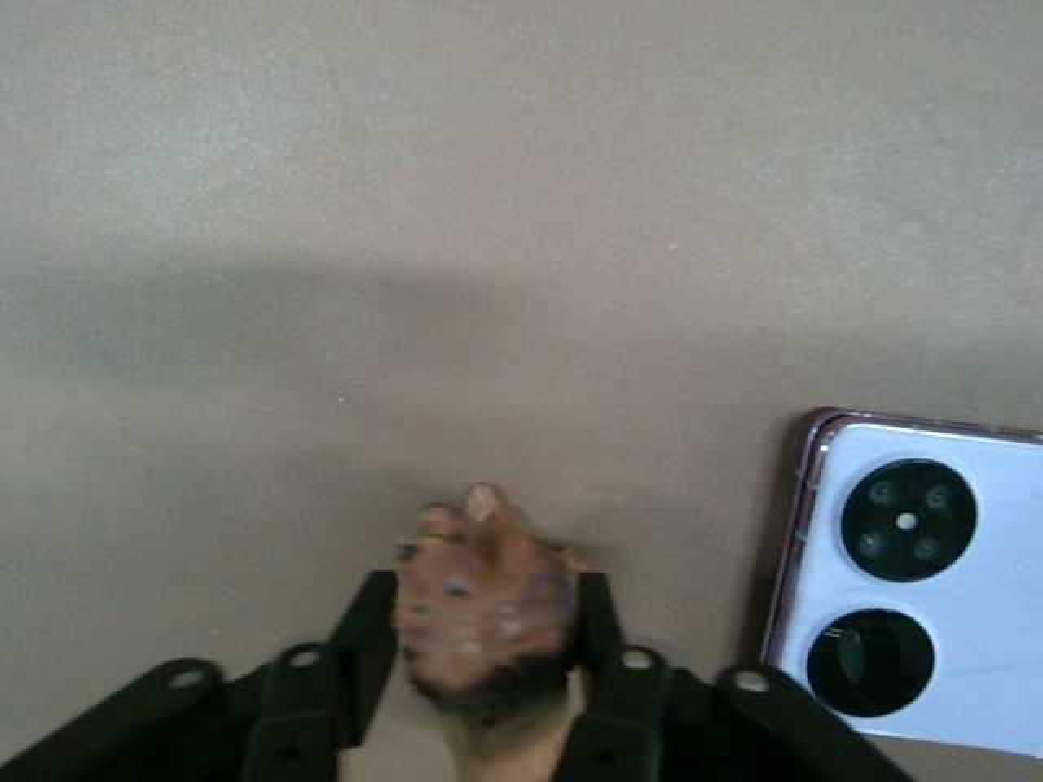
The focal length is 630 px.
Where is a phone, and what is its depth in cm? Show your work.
Position in the image: (906, 615)
Edges: (898, 735), (936, 421)
Apparent size = sqrt((936 - 898)**2 + (735 - 421)**2) = 316 px
True size ~ 8.2 cm
Distance = focal length * true size / apparent size = 630 * 8.2 / 316 = 16.3 cm
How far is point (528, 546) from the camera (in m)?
0.14
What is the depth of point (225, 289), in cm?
16.7
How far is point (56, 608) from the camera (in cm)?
19.2
